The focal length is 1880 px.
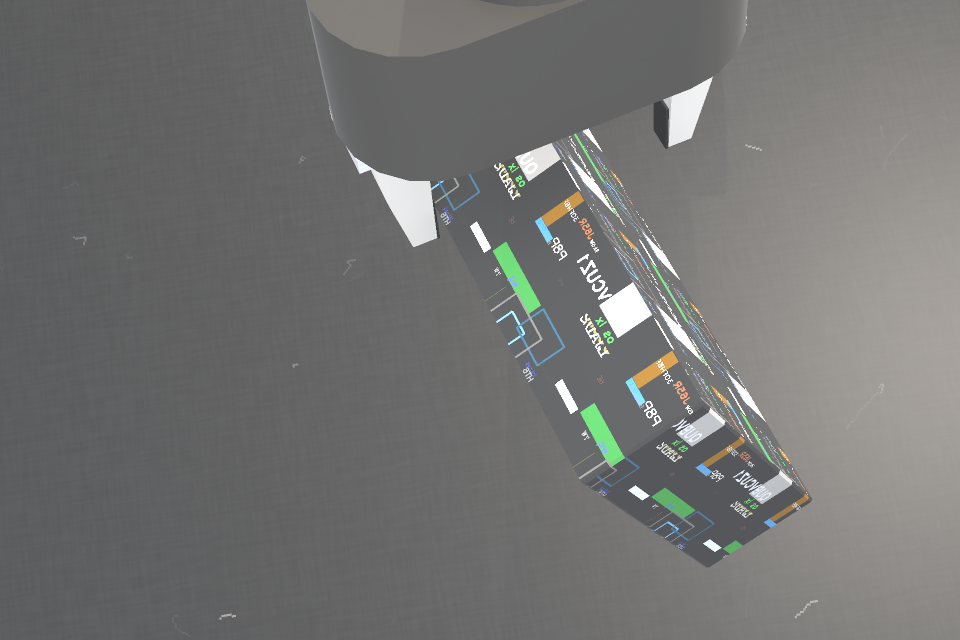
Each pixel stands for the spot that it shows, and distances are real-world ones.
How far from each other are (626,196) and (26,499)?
0.861 ft

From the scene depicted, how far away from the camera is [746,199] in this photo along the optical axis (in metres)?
0.74

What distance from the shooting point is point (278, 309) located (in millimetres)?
724

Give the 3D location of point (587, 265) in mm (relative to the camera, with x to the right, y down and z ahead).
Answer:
(28, -14, 485)

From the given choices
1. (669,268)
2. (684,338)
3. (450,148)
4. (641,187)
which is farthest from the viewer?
(641,187)

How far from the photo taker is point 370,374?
0.71 meters

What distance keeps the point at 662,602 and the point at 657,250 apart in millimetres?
166

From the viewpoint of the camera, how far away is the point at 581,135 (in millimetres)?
579

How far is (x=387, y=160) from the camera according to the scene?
465 mm

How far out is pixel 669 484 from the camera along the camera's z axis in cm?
48.4

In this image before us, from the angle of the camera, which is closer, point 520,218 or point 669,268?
point 520,218

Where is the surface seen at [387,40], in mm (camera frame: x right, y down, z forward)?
(-21, -64, 433)

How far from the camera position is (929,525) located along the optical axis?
69.0cm

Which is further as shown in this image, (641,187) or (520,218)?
(641,187)

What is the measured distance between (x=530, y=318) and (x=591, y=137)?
130mm

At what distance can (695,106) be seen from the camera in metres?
0.53

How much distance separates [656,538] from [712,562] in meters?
0.15

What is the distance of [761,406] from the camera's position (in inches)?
27.87

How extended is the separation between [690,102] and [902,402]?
231mm

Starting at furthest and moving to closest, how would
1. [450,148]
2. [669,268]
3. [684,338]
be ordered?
[669,268] → [684,338] → [450,148]

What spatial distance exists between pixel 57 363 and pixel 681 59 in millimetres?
336

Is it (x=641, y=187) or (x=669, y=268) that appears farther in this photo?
(x=641, y=187)

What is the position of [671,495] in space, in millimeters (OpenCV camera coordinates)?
(50, 46, 489)
